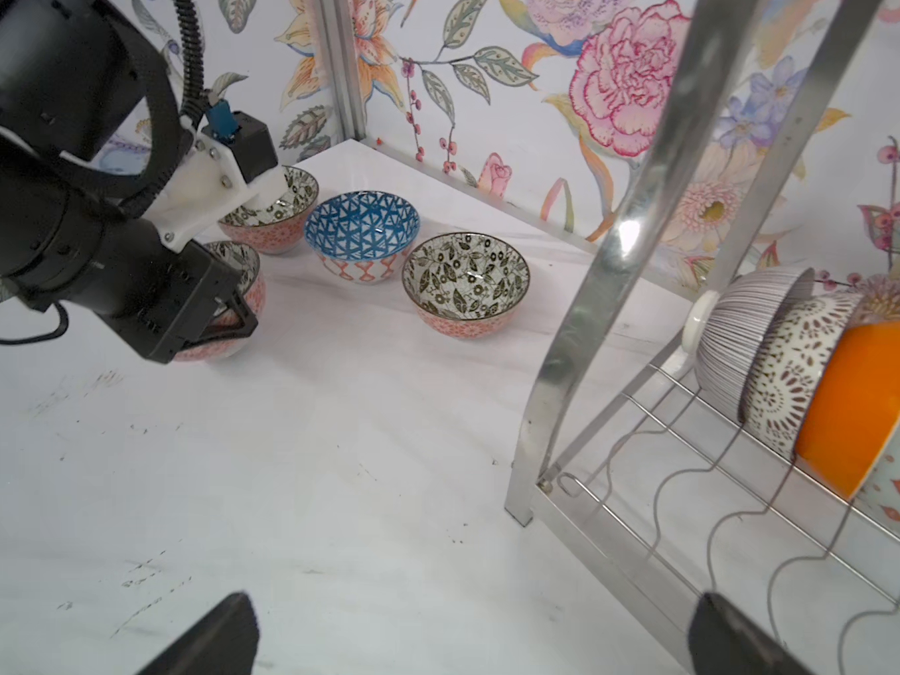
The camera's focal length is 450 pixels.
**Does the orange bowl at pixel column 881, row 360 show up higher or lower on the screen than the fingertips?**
Higher

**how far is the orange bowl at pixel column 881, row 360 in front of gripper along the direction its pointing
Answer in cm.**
16.6 centimeters

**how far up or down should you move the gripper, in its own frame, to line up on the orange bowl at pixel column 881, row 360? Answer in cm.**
Down 2.7 centimeters

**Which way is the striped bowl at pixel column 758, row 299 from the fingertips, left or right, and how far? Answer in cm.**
Right 19.2 centimeters

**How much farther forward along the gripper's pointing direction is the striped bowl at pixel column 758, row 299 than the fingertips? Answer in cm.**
21.3 centimeters

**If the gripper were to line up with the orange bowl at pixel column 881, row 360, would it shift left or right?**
Right

